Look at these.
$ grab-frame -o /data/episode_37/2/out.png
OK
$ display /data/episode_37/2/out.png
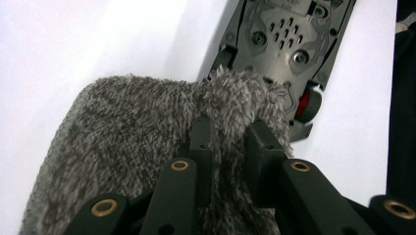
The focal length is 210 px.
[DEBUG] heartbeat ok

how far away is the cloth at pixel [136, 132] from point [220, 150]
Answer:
Just about 1.5 in.
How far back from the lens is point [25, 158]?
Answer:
Depth: 4.9 in.
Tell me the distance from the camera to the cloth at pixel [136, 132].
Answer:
It's roughly 3.9 in from the lens.
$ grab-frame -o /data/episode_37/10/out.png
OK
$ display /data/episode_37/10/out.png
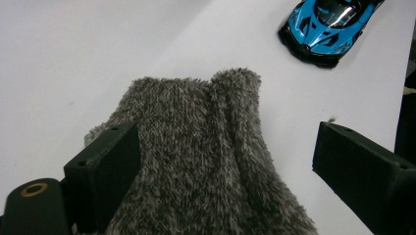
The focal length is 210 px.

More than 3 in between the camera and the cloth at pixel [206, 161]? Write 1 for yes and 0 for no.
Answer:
1
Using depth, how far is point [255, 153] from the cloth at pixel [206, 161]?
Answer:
Roughly 1.3 in.
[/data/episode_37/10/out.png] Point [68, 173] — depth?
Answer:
Approximately 2.4 in.
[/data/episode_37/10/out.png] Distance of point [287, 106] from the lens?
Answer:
I'd estimate 7.5 in.
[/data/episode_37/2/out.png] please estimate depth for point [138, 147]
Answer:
It's about 3.8 in away.
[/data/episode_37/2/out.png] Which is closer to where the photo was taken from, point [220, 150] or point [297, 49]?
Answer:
Point [220, 150], I think.
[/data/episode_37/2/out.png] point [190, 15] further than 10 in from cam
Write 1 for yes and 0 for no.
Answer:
0
